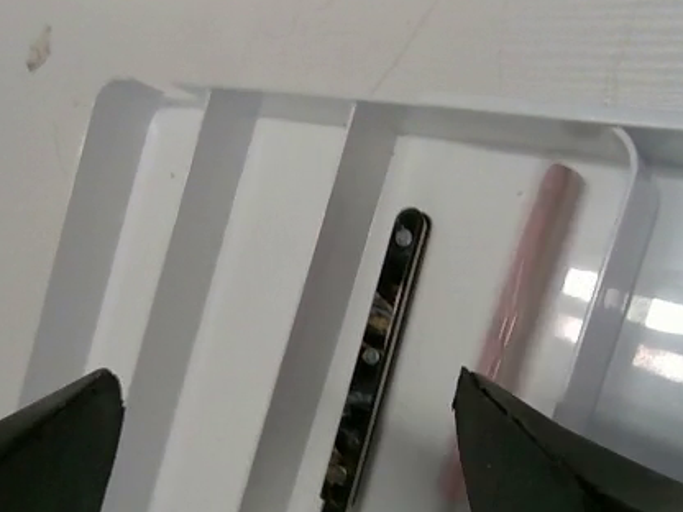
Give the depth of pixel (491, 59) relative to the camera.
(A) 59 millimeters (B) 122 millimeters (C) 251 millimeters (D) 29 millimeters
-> C
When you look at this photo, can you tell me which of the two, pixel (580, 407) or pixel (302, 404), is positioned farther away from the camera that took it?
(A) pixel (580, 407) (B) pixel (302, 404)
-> B
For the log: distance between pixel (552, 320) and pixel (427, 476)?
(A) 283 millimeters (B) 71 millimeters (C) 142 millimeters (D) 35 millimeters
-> B
